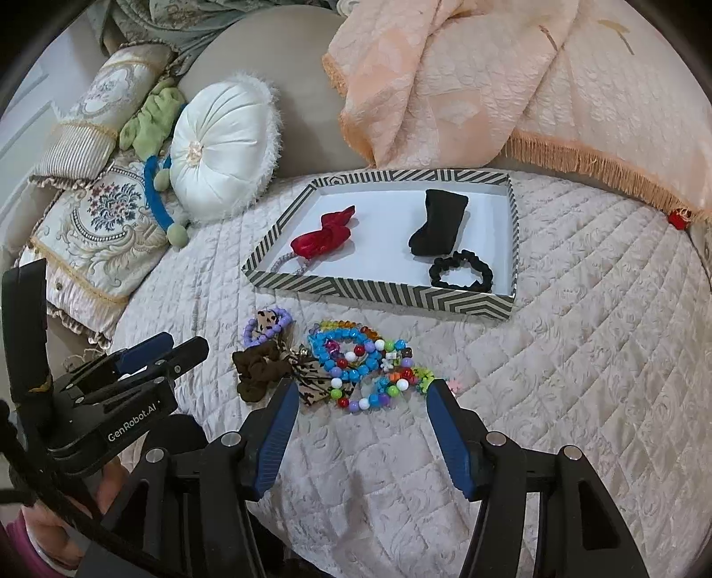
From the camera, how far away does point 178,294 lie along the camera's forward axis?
0.443 metres

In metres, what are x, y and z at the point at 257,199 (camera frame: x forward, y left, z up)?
(0.552, 0.228, 0.264)

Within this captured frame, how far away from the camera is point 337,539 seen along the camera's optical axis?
165 mm

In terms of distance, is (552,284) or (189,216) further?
(189,216)

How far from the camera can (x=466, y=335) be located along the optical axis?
23.7 centimetres

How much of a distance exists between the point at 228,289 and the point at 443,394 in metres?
0.385

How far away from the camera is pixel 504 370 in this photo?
0.206 m

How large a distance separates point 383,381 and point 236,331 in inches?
8.28

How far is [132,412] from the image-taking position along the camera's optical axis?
91 mm

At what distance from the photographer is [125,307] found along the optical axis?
0.534 meters

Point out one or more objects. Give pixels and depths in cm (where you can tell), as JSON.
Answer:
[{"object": "black bow", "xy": [438, 224], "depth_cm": 28.7}, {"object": "red bow", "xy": [324, 238], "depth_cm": 34.4}, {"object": "striped box lid tray", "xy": [378, 291], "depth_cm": 26.7}, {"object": "white round cushion", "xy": [223, 147], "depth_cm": 45.1}, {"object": "brown scrunchie", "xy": [258, 367], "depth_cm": 23.4}, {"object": "purple bead bracelet", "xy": [267, 327]}]

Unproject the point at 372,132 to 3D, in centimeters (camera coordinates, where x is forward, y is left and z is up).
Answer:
(42.8, -2.7, 34.1)

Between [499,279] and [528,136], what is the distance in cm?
27.3

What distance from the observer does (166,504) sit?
1.83 inches

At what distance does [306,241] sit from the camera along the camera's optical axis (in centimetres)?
34.6

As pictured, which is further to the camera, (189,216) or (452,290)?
(189,216)

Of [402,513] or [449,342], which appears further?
[449,342]

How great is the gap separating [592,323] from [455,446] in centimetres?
23.2
